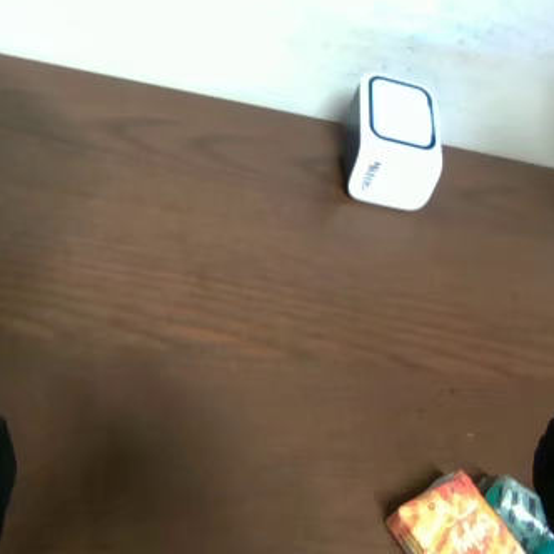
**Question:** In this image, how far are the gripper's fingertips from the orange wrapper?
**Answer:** approx. 0.26m

